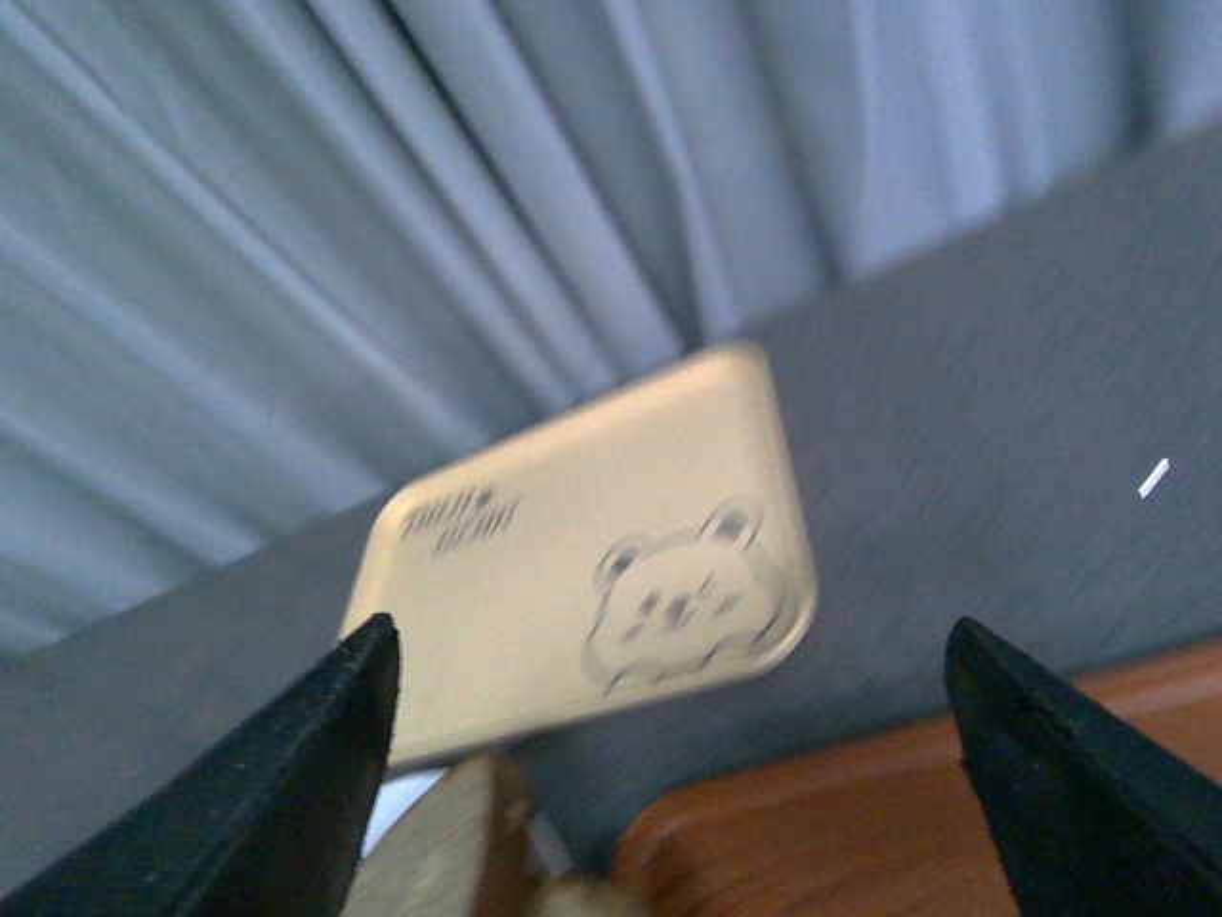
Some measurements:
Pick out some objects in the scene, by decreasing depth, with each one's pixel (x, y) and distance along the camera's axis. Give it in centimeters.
- gray curtain: [268, 268]; 47.6 cm
- beige bear tray: [644, 543]; 43.8 cm

